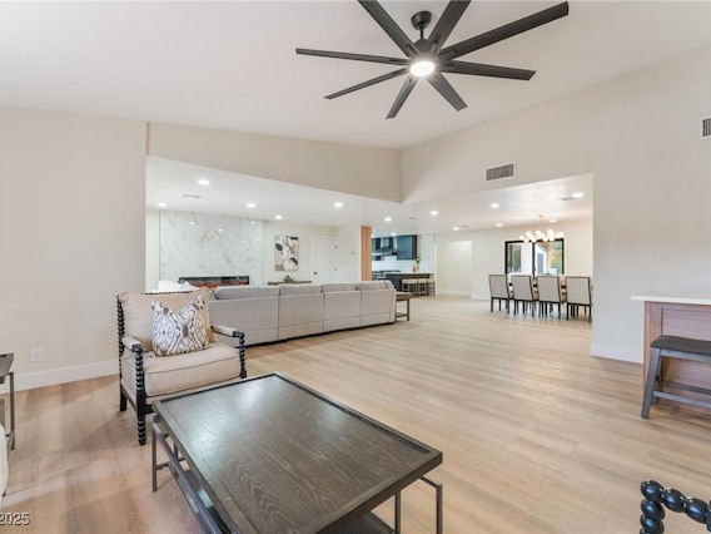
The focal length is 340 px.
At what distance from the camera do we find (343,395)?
2973 mm

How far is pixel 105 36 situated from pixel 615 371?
5366 mm

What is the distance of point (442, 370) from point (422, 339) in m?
1.51

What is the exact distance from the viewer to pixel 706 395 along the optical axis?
8.15ft

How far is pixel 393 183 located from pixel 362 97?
2583 mm

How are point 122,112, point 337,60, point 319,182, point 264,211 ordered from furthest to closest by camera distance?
point 264,211
point 319,182
point 122,112
point 337,60

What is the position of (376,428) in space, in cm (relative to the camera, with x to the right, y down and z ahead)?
(10, 73, 153)

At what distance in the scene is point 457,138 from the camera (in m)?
5.31

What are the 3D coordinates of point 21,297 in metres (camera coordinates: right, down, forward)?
(-3.13, 0.29, 3.23)

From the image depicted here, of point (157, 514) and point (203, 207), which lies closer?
point (157, 514)

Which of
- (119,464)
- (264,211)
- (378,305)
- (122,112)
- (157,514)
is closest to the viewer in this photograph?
(157,514)

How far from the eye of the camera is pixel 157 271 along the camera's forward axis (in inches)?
298

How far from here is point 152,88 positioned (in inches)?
123

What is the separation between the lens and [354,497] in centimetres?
109

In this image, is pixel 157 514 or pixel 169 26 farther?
pixel 169 26

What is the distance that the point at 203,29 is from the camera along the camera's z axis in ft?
8.10

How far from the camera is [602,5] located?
99.1 inches

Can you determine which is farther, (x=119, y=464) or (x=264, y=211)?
(x=264, y=211)

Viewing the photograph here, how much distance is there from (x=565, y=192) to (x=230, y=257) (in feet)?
23.6

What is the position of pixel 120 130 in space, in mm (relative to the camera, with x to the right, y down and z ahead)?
(-2489, -1444, 3640)

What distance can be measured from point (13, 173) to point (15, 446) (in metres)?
2.48

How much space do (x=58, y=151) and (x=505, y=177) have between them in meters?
5.27

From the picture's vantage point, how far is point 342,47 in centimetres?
287
